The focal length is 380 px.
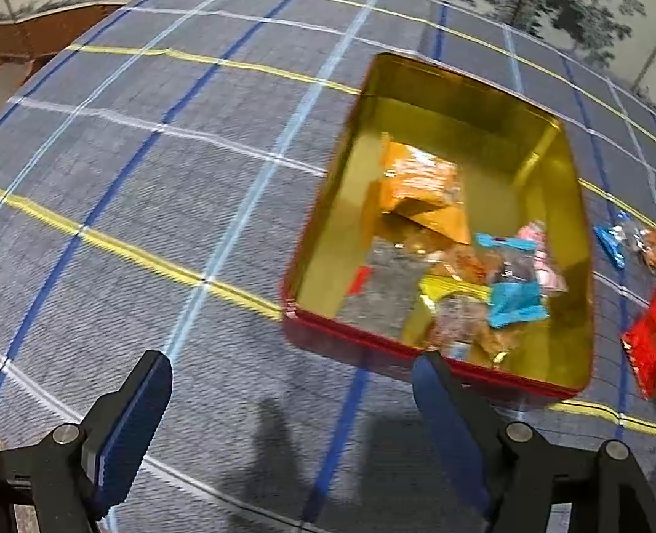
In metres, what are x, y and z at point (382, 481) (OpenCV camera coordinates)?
(0.031, 0.113, 0.176)

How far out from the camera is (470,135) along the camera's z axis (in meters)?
0.309

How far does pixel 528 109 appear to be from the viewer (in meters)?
0.273

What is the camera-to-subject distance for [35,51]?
46.32 inches

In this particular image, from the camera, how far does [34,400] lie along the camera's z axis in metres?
0.166

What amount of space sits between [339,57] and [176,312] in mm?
297

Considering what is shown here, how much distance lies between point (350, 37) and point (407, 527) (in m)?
0.446

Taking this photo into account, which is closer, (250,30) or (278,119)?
(278,119)

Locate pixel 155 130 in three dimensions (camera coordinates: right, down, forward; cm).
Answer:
(-14.0, -11.2, 27.3)

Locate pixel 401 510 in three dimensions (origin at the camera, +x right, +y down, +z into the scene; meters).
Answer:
(0.042, 0.129, 0.169)

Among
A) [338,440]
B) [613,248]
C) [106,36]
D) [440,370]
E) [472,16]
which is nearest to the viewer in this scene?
[440,370]

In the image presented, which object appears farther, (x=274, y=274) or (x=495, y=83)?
(x=495, y=83)

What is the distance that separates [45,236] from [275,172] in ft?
0.581

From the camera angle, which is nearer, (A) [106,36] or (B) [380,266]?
(B) [380,266]

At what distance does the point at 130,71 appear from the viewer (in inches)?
12.29

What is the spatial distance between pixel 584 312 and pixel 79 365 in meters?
0.300

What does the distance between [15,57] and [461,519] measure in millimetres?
2333

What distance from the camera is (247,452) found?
17.5cm

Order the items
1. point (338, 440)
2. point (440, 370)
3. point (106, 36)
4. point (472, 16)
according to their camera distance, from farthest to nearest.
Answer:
point (472, 16) → point (106, 36) → point (338, 440) → point (440, 370)

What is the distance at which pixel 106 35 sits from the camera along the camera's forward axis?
13.75 inches

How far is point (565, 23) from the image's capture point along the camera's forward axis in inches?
28.76

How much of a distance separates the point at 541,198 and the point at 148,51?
1.374 ft

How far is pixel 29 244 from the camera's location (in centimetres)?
21.2
